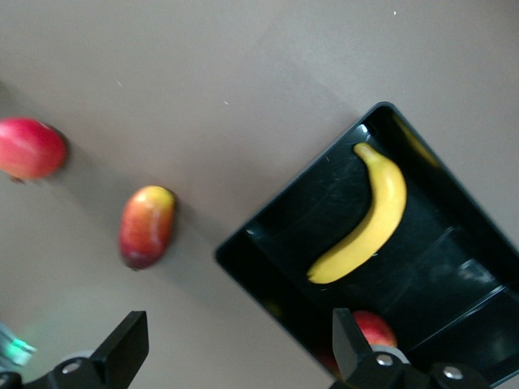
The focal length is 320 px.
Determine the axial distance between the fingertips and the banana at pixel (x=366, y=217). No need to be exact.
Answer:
about 0.24 m
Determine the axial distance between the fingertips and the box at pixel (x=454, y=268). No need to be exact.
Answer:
about 0.25 m
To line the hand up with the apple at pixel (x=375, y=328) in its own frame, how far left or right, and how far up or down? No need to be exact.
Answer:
right by 0.16 m, then down by 0.13 m
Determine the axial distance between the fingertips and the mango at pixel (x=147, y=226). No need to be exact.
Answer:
about 0.24 m
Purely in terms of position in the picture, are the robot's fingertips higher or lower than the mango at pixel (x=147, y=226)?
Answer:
lower
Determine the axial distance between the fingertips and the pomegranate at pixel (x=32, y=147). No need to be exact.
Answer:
about 0.23 m
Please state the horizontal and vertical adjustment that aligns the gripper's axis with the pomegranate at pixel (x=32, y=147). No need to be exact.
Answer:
left by 0.28 m, then up by 0.10 m
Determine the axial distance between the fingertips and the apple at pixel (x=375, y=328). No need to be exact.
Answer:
about 0.23 m
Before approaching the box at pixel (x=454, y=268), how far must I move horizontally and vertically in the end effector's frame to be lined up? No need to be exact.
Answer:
right by 0.27 m, then down by 0.05 m
